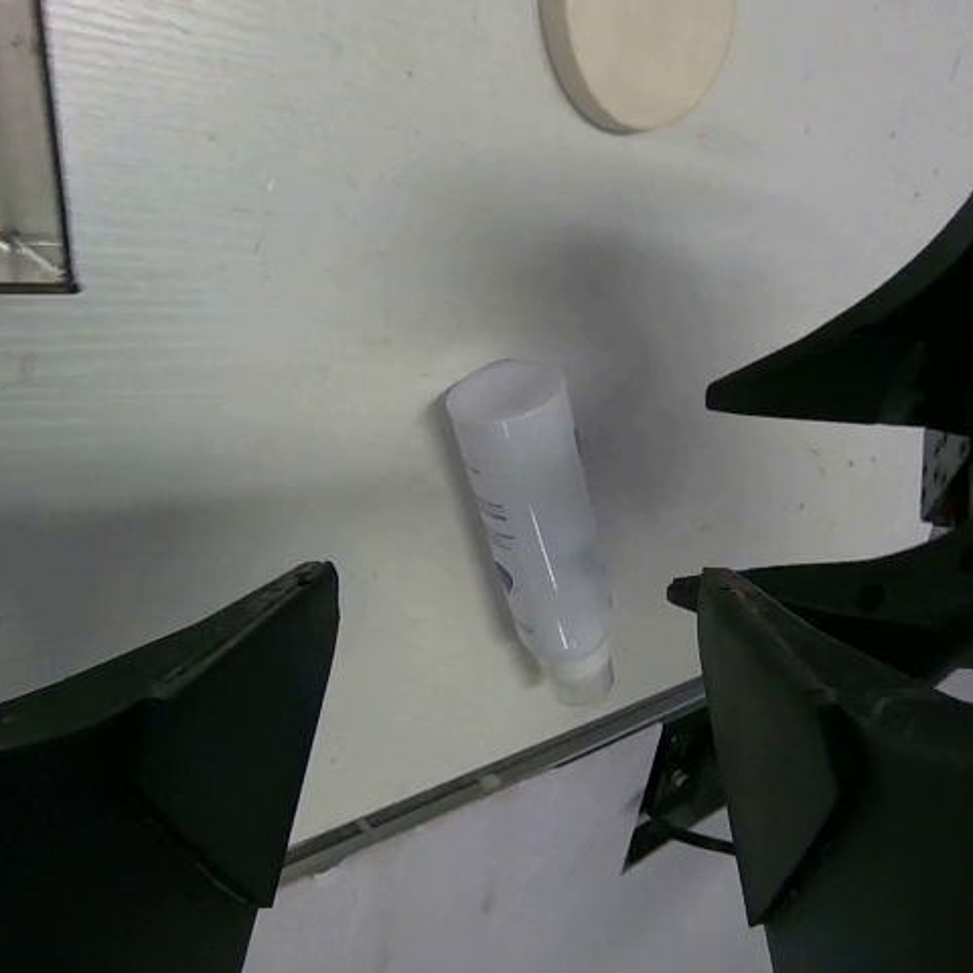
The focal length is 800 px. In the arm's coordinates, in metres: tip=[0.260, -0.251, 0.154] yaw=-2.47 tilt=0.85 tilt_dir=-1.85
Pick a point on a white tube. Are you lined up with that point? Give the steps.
White tube: at (534, 528)
Spot straight below the gripper: (219, 410)
Error right in the image: about 0.097 m
Error up in the image: about -0.061 m
Image right, in the arm's axes = (cos(yaw), sin(yaw)) = (cos(-2.47), sin(-2.47)) = (-0.783, -0.622)
Image up, in the arm's axes = (-sin(yaw), cos(yaw)) = (0.622, -0.783)
Move = error right * image right + error up * image up = 0.097 * (-0.783, -0.622) + (-0.061) * (0.622, -0.783) = (-0.114, -0.013) m
Goal = tip + move = (0.260, -0.251) + (-0.114, -0.013) = (0.146, -0.264) m
Length of the move = sqrt((-0.114)^2 + (-0.013)^2) = 0.115 m
Lined up (within 0.02 m)? 0.115 >= 0.02, so no
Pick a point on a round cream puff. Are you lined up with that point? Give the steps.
Round cream puff: at (637, 49)
Spot straight below the gripper: (219, 410)
Error right in the image: about 0.158 m
Error up in the image: about 0.103 m
Image right, in the arm's axes = (cos(yaw), sin(yaw)) = (cos(-2.47), sin(-2.47)) = (-0.783, -0.622)
Image up, in the arm's axes = (-sin(yaw), cos(yaw)) = (0.622, -0.783)
Move = error right * image right + error up * image up = 0.158 * (-0.783, -0.622) + 0.103 * (0.622, -0.783) = (-0.060, -0.179) m
Goal = tip + move = (0.260, -0.251) + (-0.060, -0.179) = (0.200, -0.430) m
Length of the move = sqrt((-0.060)^2 + (-0.179)^2) = 0.189 m
Lined up (within 0.02 m)? 0.189 >= 0.02, so no
